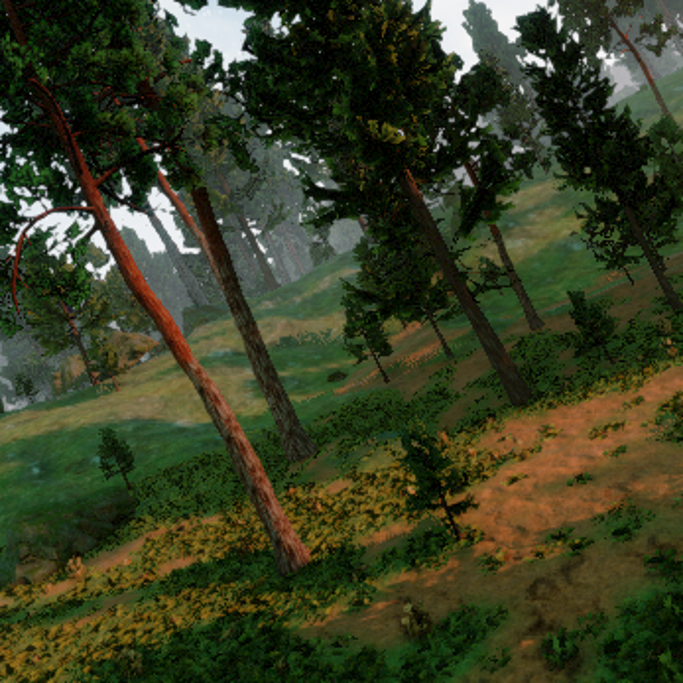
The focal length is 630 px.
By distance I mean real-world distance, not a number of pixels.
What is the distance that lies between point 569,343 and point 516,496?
14.3 m

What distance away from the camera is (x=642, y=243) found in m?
30.0

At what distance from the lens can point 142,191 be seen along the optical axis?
2589 cm

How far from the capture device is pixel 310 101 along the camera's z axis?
30272 mm

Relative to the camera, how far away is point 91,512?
3058 centimetres

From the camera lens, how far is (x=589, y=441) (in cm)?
2183

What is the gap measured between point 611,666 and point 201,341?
196 ft

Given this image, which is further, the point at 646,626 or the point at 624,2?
the point at 624,2

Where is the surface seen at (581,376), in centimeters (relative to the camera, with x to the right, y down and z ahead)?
(1066, 142, 2782)

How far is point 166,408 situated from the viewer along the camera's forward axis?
51261mm

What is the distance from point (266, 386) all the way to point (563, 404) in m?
14.3

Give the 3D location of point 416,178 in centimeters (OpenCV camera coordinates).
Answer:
(347, -761, 2810)

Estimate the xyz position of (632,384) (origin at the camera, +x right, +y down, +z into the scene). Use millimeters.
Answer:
(11532, 1581, 24785)

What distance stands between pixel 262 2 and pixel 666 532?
2446cm

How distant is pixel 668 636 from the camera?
11827 mm

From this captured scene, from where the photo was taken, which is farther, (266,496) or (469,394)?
(469,394)

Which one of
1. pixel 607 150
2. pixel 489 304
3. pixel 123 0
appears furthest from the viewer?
pixel 489 304

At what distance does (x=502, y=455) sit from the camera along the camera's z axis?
23844mm

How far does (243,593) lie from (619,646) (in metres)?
11.8

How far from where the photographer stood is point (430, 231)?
27.7 meters

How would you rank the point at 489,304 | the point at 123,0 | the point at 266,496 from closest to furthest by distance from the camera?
1. the point at 266,496
2. the point at 123,0
3. the point at 489,304

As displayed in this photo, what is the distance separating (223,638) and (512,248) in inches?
1850

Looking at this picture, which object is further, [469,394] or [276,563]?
[469,394]
